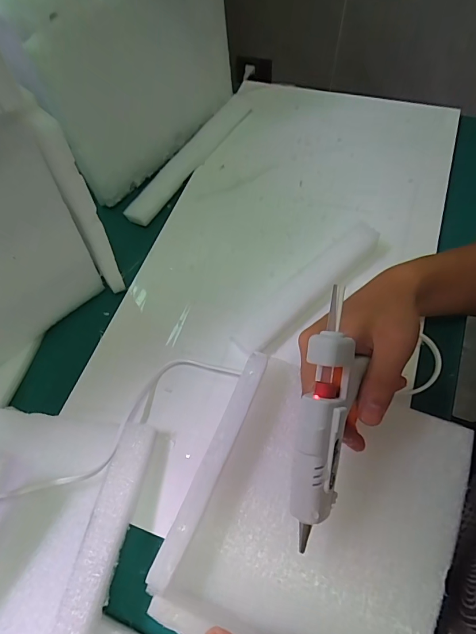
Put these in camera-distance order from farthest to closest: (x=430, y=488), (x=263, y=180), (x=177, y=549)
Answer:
(x=263, y=180), (x=430, y=488), (x=177, y=549)

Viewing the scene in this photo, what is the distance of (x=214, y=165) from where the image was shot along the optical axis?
1.716 feet

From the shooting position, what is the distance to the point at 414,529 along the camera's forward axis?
0.27 metres

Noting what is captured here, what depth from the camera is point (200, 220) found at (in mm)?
474

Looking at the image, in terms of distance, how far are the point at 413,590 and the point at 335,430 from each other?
0.13 meters

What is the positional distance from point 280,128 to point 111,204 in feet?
0.83

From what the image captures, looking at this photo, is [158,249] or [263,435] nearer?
[263,435]

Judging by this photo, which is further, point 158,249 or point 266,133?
point 266,133

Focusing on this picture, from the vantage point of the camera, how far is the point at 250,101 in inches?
23.48

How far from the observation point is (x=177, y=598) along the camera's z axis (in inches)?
9.25

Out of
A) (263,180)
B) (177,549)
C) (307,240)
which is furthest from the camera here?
(263,180)

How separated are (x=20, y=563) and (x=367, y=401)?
275 millimetres

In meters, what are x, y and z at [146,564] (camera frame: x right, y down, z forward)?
(-0.072, 0.195, 0.284)

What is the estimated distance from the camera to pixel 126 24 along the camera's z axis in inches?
17.01

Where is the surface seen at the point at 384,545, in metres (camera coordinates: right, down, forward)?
(0.103, 0.161, 0.265)

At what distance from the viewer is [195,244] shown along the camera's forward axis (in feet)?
1.50

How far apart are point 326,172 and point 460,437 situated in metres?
0.35

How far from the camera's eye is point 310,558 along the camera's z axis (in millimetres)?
266

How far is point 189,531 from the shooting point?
0.830 feet

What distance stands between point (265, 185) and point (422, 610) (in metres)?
0.45

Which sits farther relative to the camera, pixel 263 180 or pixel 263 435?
pixel 263 180

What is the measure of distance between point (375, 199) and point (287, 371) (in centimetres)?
25.5

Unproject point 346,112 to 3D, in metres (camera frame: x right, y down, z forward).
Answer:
(0.146, -0.278, 0.557)
